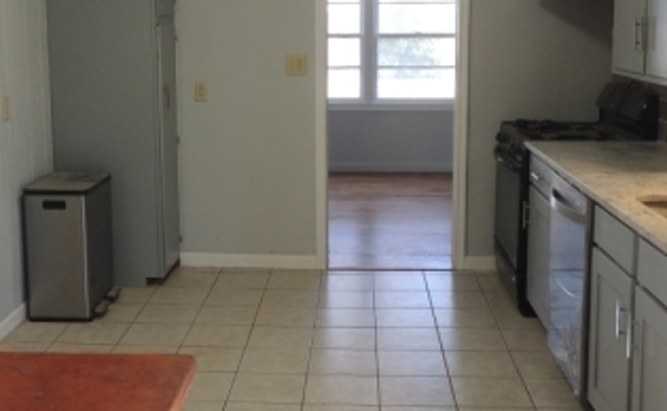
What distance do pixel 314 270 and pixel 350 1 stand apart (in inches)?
154

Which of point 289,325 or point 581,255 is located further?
point 289,325

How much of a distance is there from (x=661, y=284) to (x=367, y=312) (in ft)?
7.18

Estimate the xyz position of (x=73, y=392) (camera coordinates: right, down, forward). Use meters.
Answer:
(-0.34, 0.24, 1.14)

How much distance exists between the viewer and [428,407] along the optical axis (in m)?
3.33

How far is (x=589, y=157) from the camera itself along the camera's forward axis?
3.62m

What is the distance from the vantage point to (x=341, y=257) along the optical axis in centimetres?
547

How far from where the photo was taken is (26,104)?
13.7 ft

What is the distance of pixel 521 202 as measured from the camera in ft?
13.6

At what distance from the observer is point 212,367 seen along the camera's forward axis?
3691 millimetres

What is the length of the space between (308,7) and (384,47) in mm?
3594

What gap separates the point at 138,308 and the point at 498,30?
8.10 ft

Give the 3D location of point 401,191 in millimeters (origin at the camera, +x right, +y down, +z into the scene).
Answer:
(596, -126, 7636)

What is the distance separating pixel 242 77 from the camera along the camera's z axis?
490 cm

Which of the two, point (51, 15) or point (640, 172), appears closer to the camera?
point (640, 172)

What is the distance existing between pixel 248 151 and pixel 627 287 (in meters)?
2.77

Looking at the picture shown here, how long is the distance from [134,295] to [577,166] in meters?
2.45

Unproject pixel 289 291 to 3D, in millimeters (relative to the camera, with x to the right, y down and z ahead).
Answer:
(-243, 462, 4732)

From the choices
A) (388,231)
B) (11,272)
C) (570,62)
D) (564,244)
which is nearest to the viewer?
(564,244)

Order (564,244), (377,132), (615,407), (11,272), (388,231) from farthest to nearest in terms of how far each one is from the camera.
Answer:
(377,132) → (388,231) → (11,272) → (564,244) → (615,407)

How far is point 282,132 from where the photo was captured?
4.96m

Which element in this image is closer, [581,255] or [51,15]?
[581,255]

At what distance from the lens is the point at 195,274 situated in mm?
4991
